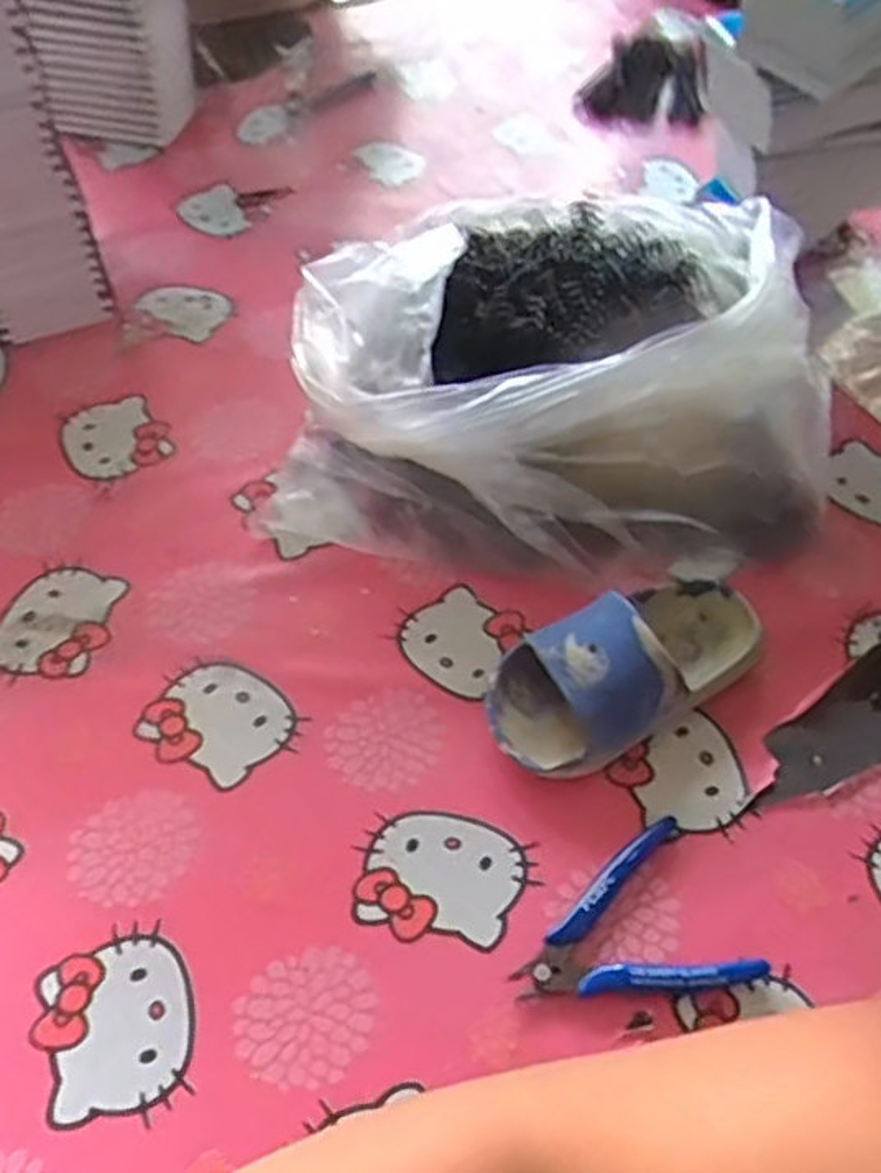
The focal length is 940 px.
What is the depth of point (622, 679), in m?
0.511
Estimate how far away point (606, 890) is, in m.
0.465
